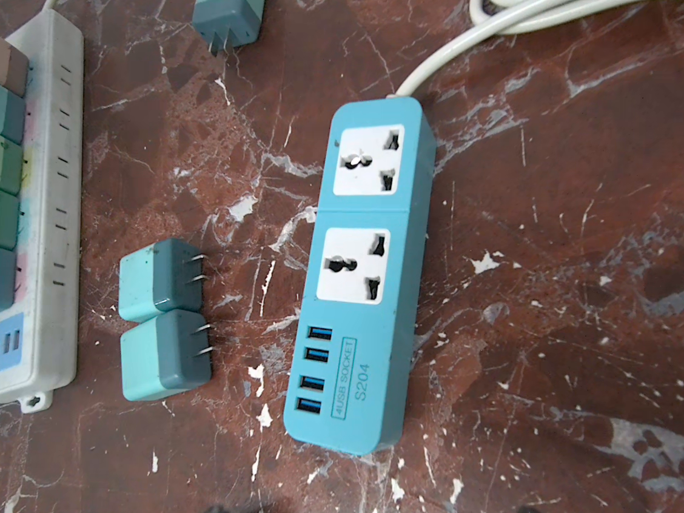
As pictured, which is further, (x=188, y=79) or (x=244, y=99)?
(x=188, y=79)

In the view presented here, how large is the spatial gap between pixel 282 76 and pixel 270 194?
0.261ft

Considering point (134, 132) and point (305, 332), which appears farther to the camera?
point (134, 132)

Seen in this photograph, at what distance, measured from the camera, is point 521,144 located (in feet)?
0.680

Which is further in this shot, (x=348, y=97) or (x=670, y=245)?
(x=348, y=97)

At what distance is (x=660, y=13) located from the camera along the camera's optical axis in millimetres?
195

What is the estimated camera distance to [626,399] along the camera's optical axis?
159mm

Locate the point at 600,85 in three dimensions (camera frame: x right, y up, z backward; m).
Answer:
(0.126, 0.076, -0.198)

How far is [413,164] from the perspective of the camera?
0.196 meters

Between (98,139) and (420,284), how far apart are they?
0.303 metres

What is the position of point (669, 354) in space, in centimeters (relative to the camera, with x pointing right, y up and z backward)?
(13.5, -3.8, -15.7)

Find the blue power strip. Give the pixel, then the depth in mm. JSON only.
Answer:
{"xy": [364, 278], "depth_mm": 191}

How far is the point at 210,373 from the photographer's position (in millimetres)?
248

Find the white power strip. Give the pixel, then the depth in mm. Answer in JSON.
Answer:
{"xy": [51, 207], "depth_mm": 323}

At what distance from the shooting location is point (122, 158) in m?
0.342

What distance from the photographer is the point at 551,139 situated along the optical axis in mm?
201

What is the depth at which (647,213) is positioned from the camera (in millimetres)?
175

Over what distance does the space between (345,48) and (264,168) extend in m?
0.088

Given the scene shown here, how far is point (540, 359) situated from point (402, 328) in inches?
2.51
